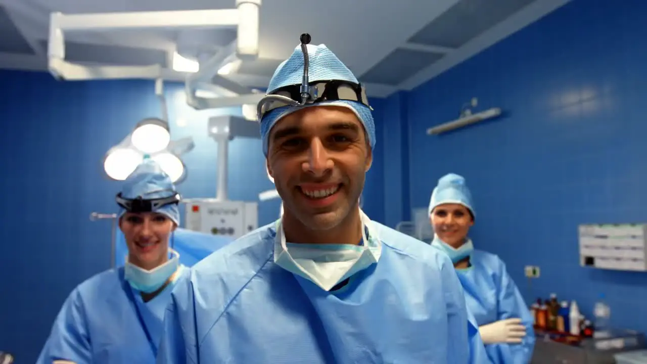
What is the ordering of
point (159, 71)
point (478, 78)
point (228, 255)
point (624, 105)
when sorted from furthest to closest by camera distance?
1. point (478, 78)
2. point (624, 105)
3. point (159, 71)
4. point (228, 255)

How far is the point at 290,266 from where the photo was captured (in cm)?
97

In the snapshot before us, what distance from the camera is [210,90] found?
2.33 metres

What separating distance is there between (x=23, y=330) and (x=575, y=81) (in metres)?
4.71

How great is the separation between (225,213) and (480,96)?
2182mm

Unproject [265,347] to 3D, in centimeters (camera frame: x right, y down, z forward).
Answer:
(-11, 32, 91)

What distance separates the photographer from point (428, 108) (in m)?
4.48

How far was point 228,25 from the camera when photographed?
1.61m

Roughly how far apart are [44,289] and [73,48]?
2.08 m

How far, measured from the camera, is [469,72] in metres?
3.91

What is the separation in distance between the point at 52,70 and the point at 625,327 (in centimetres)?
299

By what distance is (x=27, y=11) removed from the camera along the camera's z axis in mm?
3238

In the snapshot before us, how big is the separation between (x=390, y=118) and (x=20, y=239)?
3631 mm

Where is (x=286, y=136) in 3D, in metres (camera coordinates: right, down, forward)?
(-0.07, -0.09, 0.94)

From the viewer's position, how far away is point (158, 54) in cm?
402

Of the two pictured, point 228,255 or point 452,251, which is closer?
point 228,255

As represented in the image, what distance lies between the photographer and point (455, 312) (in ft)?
3.38

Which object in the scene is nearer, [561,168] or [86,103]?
[561,168]

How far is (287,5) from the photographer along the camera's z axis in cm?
317

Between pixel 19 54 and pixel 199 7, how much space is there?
1886 millimetres

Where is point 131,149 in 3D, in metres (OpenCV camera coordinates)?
(-0.95, -0.16, 2.34)

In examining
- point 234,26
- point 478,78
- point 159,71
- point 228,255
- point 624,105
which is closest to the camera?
point 228,255
